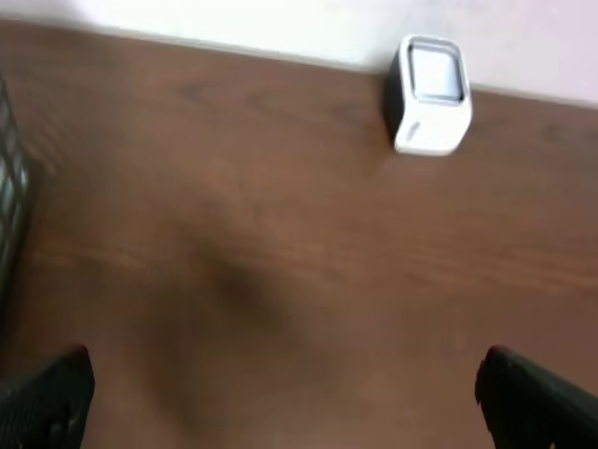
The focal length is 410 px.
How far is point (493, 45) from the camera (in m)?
0.57
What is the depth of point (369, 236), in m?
0.42
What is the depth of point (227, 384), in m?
0.32
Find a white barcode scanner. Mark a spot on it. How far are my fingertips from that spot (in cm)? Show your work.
Where the fingertips would meet: at (277, 368), depth ≈ 9.5 cm
White barcode scanner: at (426, 86), depth ≈ 47.2 cm
Forward = object depth - fingertip depth = 47.2 - 9.5 = 37.7 cm
Right of the fingertips ≈ 17.1 cm
Down from the fingertips ≈ -19.6 cm
Total distance = √(forward² + right² + down²) = √(37.7² + 17.1² + (-19.6)²) = 45.8 cm
